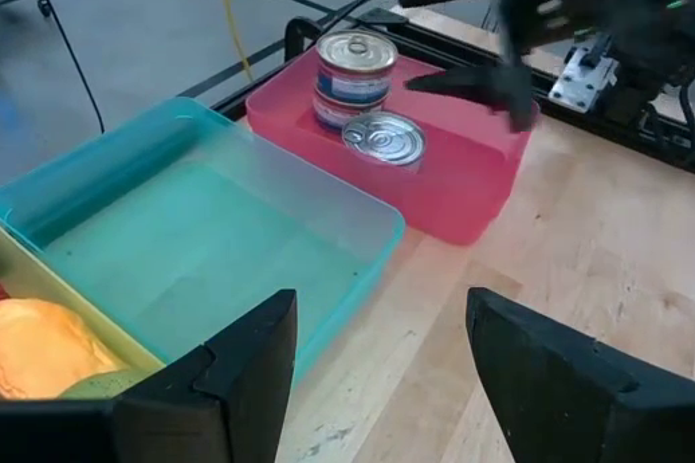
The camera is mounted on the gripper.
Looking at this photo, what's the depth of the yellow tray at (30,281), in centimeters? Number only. 28.5
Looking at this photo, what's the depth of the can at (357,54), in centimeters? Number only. 45.3
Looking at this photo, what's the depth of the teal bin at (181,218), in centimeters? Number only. 39.2
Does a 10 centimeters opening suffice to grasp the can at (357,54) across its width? Yep.
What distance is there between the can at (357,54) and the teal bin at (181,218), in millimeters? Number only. 243
